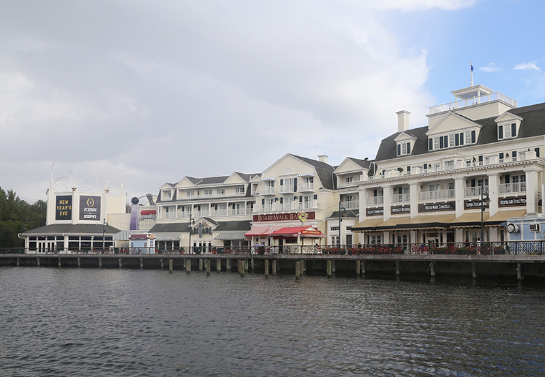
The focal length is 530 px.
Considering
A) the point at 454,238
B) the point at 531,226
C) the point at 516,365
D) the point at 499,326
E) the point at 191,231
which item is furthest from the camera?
the point at 191,231

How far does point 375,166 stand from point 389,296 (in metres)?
32.7

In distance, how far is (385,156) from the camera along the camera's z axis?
62812 millimetres

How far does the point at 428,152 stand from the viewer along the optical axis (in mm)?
57844

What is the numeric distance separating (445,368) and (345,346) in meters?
4.39

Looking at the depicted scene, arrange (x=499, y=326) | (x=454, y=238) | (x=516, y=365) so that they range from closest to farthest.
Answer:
(x=516, y=365) → (x=499, y=326) → (x=454, y=238)

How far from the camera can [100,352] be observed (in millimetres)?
20203

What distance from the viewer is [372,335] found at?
73.9 feet

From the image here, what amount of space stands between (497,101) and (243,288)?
33.3 meters

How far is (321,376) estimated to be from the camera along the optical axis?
1691 centimetres

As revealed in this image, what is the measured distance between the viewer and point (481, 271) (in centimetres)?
4409

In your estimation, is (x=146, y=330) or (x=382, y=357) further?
(x=146, y=330)

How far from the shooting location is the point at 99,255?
75.4 m

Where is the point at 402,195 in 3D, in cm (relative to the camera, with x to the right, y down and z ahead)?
(1417, 82, 5825)

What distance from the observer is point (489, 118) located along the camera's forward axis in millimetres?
55188

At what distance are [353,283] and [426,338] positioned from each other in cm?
2153

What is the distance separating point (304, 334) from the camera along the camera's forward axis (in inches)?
907

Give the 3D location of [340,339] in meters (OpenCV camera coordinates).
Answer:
(2.81, 6.21, 21.92)

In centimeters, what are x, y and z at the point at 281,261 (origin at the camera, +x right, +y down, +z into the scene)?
(96, 820, 6000)

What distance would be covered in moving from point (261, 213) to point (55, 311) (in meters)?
44.1

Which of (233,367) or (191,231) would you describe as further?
(191,231)

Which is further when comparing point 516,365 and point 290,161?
point 290,161

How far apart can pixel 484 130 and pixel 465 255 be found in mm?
17523
